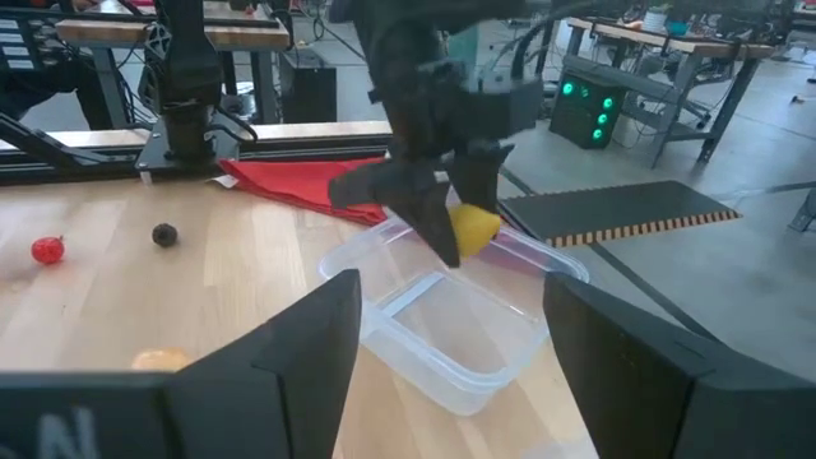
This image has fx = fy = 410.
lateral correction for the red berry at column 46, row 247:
left
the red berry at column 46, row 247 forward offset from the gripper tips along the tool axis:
25.7 cm
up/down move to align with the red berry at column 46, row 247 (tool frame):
10.0 cm down
